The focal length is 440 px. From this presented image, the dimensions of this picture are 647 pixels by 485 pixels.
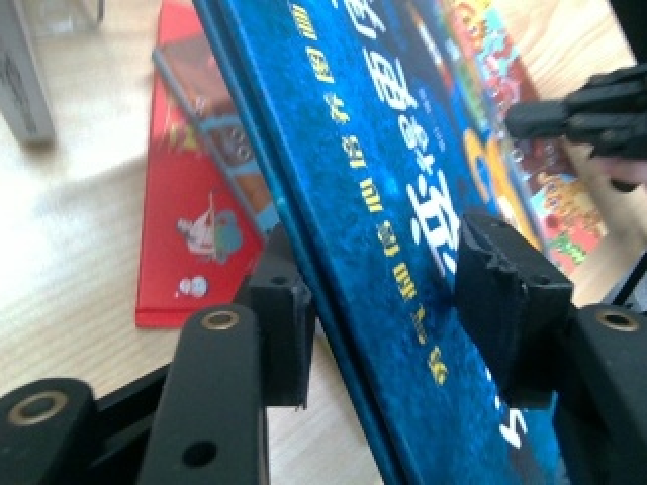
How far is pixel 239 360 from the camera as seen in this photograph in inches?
2.51

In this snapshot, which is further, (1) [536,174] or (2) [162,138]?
(1) [536,174]

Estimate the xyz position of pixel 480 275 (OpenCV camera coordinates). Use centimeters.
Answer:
(3.3, 0.7, 9.2)

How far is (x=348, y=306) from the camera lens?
8.3 cm

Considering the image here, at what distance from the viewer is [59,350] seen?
206 millimetres

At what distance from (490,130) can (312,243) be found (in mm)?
260

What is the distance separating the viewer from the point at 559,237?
0.336 metres

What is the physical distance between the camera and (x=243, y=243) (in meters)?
0.238

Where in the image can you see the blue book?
(393,152)

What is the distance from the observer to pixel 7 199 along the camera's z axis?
20.7cm

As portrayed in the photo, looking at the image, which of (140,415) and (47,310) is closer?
(140,415)

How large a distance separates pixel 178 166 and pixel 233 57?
0.155 meters

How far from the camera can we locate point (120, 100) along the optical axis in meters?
0.235

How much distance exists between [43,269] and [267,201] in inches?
4.30

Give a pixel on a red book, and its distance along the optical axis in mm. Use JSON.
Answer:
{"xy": [180, 203], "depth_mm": 228}

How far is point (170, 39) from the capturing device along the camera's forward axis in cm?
24.1

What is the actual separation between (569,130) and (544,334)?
28.9 centimetres

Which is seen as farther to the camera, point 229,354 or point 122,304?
point 122,304

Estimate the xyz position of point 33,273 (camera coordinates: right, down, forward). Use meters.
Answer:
(-0.132, 0.014, 0.206)
